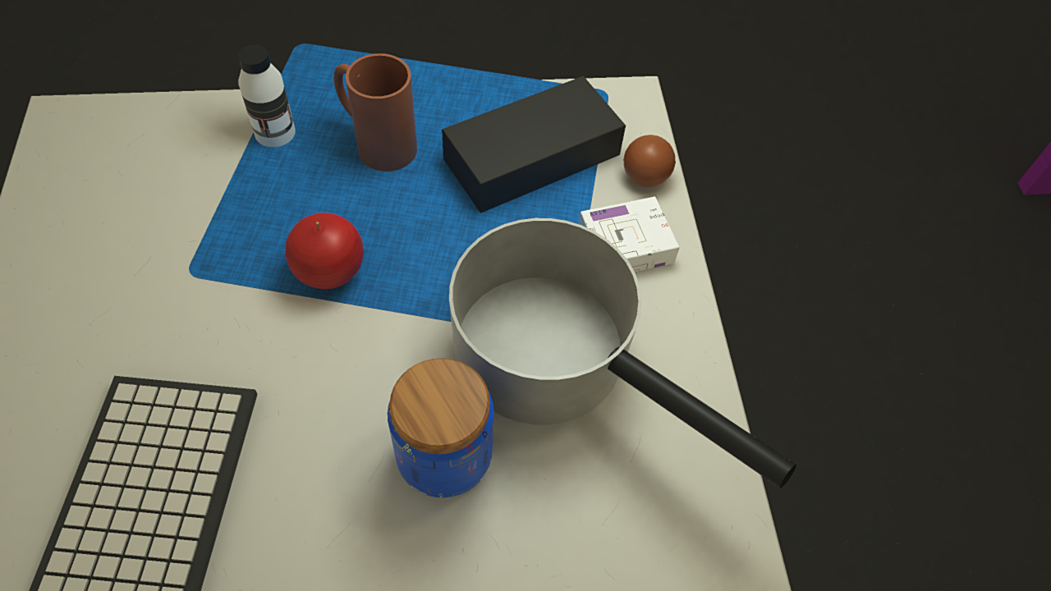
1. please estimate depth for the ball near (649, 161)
around 35.3 inches
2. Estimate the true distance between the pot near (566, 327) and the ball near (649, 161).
around 8.2 inches
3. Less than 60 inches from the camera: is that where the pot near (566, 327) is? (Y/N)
Y
